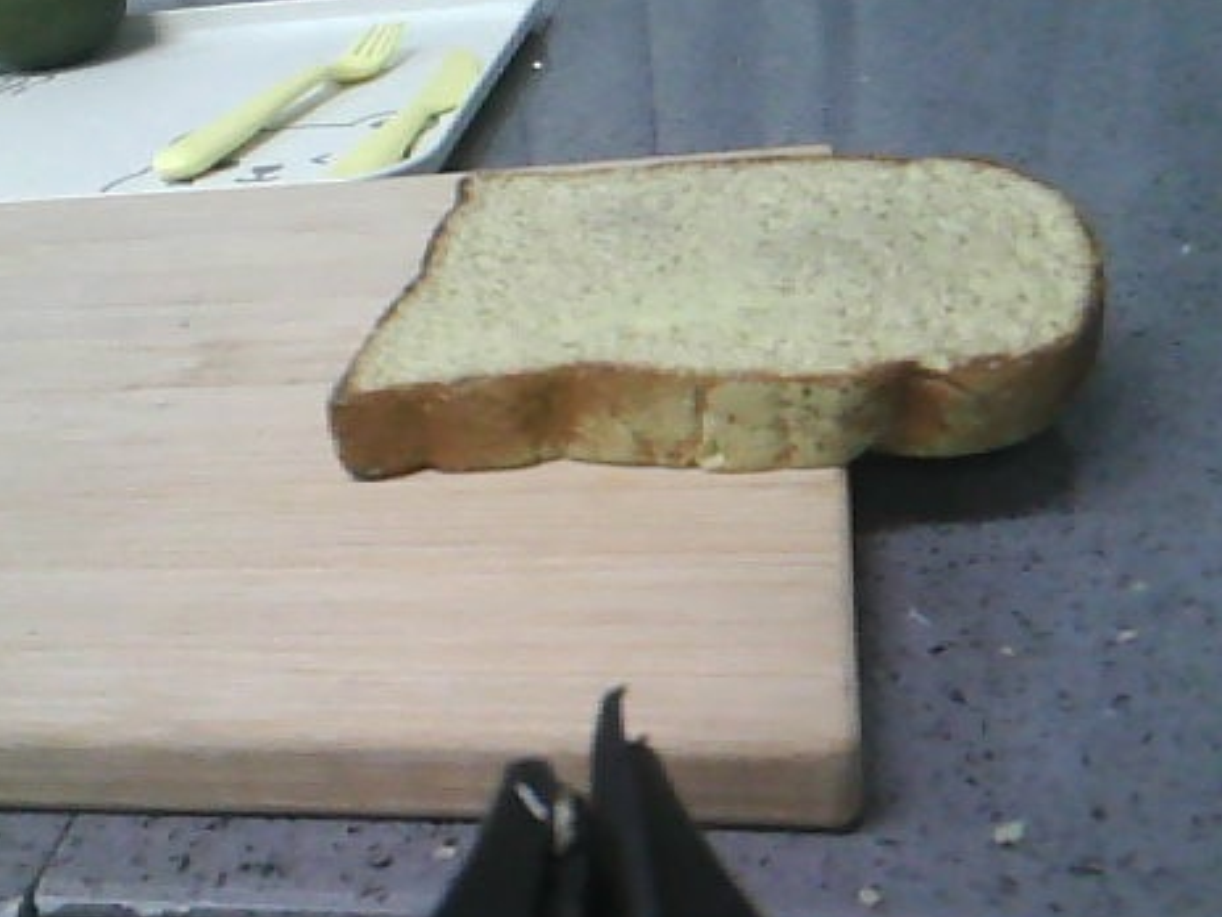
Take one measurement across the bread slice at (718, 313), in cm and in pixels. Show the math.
True size ~ 13.9 cm
Edges: (381, 319), (1103, 308)
Apparent size = sqrt((1103 - 381)**2 + (319 - 308)**2) = 722 px
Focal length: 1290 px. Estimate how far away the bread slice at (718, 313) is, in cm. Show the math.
Distance from the camera = focal length * true size / apparent size = 1290 * 13.9 / 722 = 24.8 cm
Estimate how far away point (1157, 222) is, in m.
0.342
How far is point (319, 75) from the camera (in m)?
0.526
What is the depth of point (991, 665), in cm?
20.9
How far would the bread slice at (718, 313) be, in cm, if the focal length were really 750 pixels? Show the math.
Distance from the camera = focal length * true size / apparent size = 750 * 13.9 / 722 = 14.4 cm
